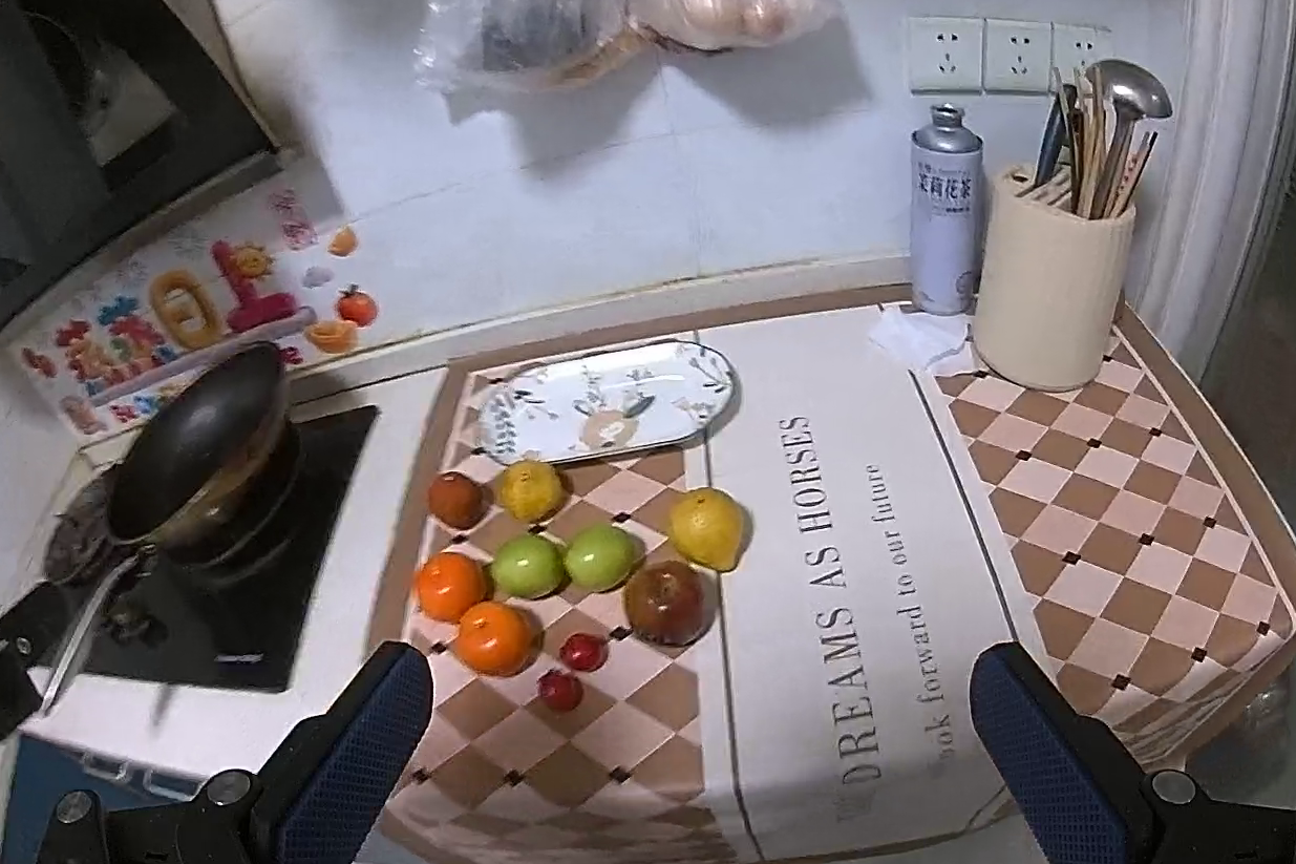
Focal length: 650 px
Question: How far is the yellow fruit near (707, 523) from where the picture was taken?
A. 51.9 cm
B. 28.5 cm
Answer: A

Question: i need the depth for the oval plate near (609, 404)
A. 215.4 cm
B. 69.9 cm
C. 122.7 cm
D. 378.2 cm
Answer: B

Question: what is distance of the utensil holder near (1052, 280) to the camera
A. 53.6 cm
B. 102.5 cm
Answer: A

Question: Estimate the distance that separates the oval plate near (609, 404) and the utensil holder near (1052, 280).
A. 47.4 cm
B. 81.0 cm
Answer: A

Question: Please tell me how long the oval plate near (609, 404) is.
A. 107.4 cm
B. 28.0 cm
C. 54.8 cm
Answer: B

